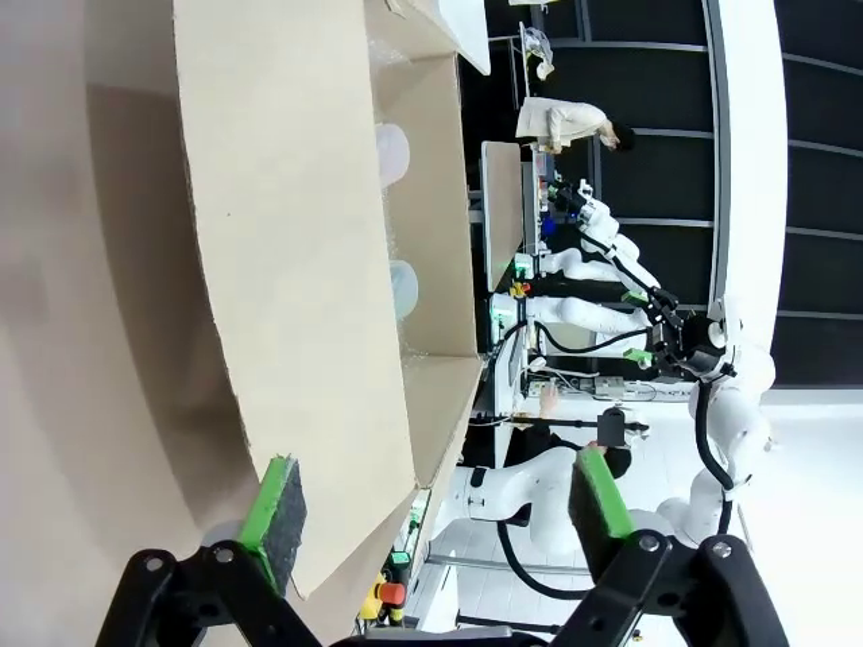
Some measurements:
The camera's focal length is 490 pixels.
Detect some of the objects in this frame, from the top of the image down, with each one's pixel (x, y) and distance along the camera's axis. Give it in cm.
- clear plastic bag: [537, 43], 376.2 cm
- cardboard box: [278, 99], 19.5 cm
- white plastic cup: [393, 147], 43.6 cm
- cardboard box: [130, 418], 21.3 cm

